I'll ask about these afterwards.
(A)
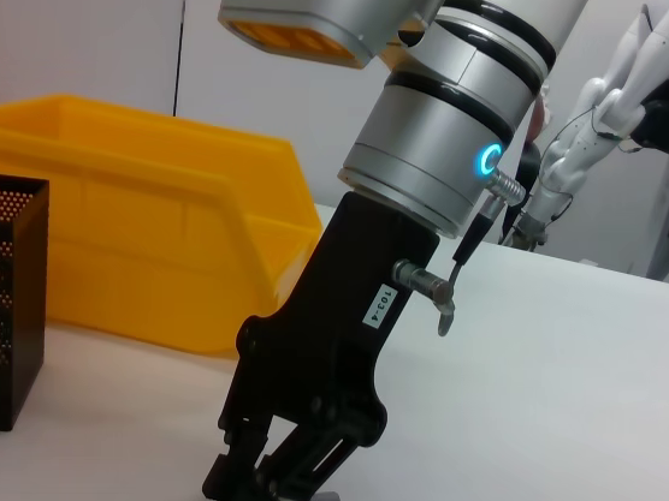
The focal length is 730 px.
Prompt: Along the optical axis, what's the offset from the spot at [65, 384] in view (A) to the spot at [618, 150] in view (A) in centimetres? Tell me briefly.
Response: Looks like 197.2cm.

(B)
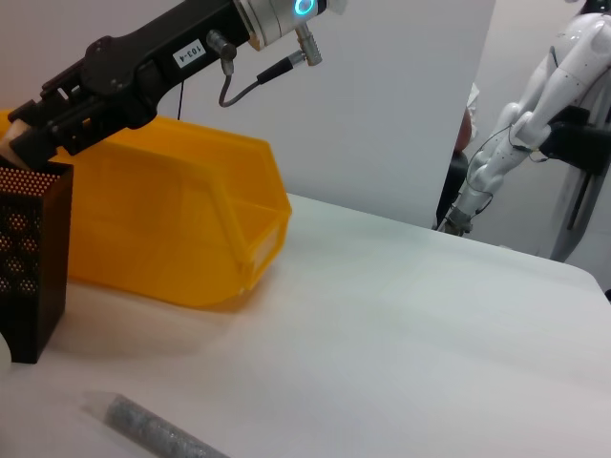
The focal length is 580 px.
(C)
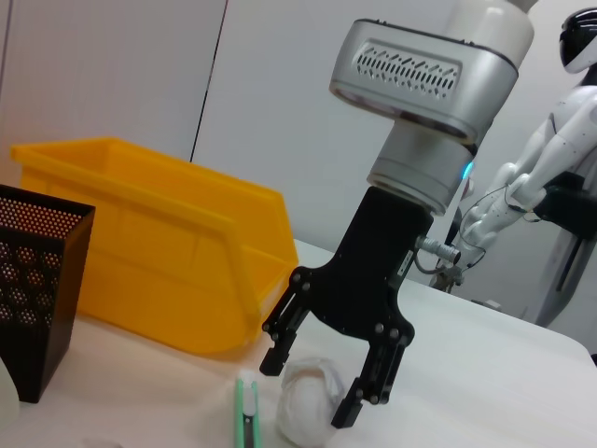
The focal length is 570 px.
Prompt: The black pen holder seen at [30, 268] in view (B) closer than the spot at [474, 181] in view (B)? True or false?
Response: True.

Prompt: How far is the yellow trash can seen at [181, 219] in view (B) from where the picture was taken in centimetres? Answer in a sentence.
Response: The yellow trash can seen at [181, 219] in view (B) sits about 42.8cm away.

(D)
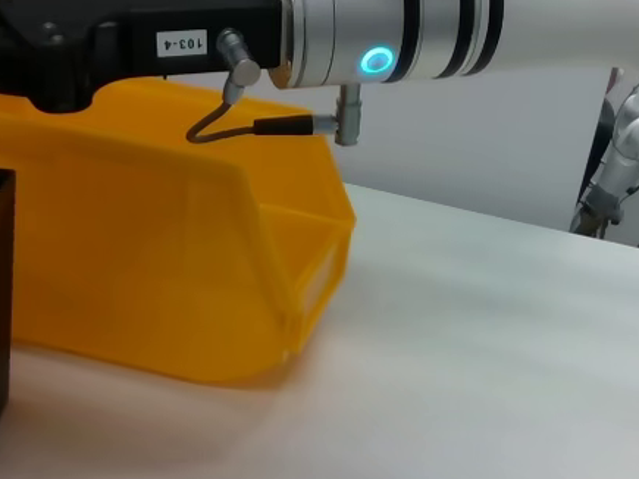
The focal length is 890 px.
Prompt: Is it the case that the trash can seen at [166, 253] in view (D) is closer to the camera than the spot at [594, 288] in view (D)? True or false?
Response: True.

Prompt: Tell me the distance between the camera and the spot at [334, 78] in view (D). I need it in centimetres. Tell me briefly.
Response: Somewhere near 35.3cm.

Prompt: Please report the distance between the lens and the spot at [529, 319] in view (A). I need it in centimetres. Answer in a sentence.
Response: I'd estimate 61.6cm.

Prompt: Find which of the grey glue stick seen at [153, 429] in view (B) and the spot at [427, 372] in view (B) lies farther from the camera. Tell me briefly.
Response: The spot at [427, 372] in view (B), by depth.

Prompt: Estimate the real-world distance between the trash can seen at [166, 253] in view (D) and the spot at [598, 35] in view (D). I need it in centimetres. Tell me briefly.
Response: About 21.2cm, straight-line.

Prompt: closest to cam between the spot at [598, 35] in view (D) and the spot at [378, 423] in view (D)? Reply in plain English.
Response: The spot at [598, 35] in view (D), by the look of it.

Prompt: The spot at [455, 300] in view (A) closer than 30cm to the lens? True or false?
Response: False.

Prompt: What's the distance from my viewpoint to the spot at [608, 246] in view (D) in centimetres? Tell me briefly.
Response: 76.4cm, roughly.

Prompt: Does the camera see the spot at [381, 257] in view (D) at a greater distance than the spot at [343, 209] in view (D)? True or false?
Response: True.

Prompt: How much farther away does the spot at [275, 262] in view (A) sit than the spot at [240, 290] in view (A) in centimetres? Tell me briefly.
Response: by 11.4cm

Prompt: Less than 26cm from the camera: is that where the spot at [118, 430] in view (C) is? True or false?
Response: False.

